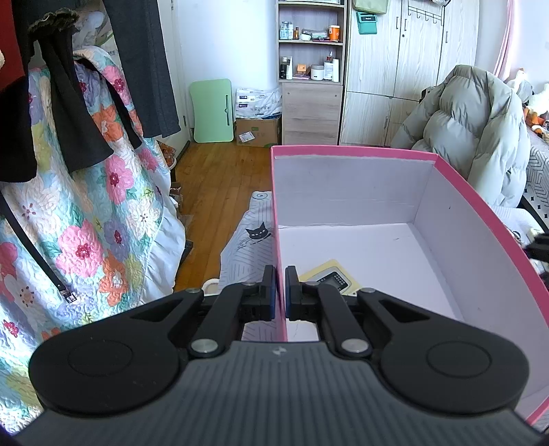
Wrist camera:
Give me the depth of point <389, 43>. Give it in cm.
~138.6 cm
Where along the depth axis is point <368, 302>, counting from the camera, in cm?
~7.8 cm
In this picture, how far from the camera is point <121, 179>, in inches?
~30.6 in
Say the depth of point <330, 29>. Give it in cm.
~148.6 cm
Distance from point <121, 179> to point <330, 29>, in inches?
~66.5 in
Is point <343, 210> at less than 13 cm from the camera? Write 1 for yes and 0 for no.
0
